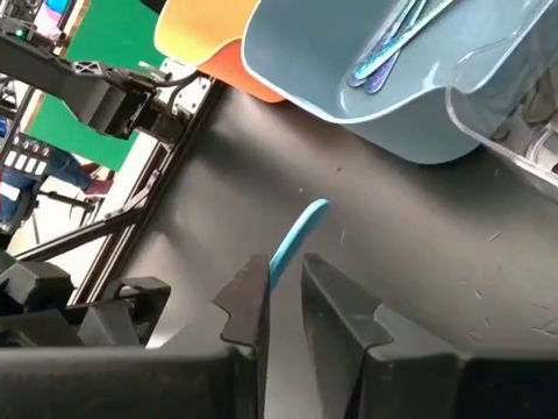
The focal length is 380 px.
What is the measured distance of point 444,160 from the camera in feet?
0.917

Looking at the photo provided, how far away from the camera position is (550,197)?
0.246 metres

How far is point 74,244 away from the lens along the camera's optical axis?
523 mm

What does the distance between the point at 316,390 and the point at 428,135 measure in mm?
218

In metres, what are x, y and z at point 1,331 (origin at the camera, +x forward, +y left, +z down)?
(0.102, 0.079, 0.035)

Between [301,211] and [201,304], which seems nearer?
[301,211]

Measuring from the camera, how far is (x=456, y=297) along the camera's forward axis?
265mm

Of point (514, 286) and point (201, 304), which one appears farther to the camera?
point (201, 304)

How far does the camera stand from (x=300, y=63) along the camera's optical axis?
0.343m

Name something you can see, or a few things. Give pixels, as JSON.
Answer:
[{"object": "teal handle", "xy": [295, 238]}]

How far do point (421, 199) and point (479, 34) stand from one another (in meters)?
0.136

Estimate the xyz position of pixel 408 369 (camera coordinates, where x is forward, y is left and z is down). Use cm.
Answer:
(4.9, -1.6, 2.0)

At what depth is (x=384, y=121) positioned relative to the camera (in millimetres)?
210

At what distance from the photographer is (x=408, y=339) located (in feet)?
0.201

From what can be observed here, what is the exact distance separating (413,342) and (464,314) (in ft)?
0.752

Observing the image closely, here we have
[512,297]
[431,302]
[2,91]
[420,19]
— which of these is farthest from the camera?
[2,91]

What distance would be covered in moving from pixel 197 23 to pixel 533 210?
15.94 inches

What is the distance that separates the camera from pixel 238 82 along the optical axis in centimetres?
39.9
